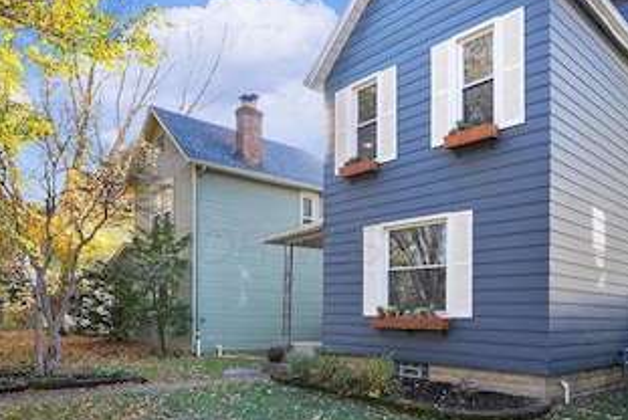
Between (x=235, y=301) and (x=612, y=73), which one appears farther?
(x=235, y=301)

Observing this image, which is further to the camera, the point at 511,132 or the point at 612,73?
the point at 612,73

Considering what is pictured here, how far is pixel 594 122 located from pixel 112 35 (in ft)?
23.7

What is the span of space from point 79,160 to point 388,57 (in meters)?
5.77

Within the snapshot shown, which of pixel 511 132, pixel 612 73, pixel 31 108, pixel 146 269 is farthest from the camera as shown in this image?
pixel 146 269

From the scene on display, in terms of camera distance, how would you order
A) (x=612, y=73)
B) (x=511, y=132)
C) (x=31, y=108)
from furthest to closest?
(x=612, y=73), (x=511, y=132), (x=31, y=108)

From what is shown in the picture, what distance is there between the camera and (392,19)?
33.7ft

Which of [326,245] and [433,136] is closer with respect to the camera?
[433,136]

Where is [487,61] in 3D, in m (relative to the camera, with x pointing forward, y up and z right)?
(8.80, 2.20, 2.55)

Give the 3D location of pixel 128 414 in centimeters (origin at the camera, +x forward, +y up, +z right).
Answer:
(683, -270, -245)

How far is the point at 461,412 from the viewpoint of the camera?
6.69 m

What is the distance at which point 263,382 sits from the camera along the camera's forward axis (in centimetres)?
953

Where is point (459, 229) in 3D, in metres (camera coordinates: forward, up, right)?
(8.65, -0.32, 2.15)

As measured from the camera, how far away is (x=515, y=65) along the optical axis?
26.9ft

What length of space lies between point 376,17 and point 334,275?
489cm

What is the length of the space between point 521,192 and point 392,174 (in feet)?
7.80

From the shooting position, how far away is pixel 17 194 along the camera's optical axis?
8.72 meters

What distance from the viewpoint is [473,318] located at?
27.3 feet

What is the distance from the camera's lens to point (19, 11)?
204 inches

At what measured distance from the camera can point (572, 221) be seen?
27.0ft

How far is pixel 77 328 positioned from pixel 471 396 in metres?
13.5

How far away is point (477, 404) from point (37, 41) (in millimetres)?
6928

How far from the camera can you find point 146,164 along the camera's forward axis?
462 inches
